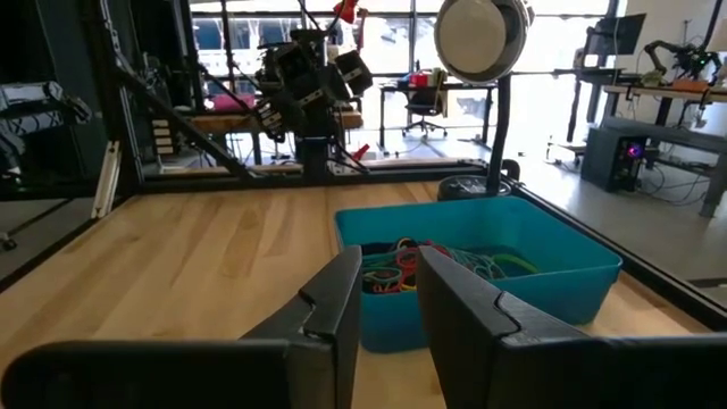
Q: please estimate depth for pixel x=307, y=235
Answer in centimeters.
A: 54.5 cm
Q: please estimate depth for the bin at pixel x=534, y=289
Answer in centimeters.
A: 31.4 cm
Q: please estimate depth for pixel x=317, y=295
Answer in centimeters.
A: 7.3 cm
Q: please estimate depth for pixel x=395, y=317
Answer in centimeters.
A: 30.2 cm
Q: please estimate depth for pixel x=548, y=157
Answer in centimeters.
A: 396.3 cm
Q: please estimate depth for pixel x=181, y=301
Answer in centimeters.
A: 39.8 cm
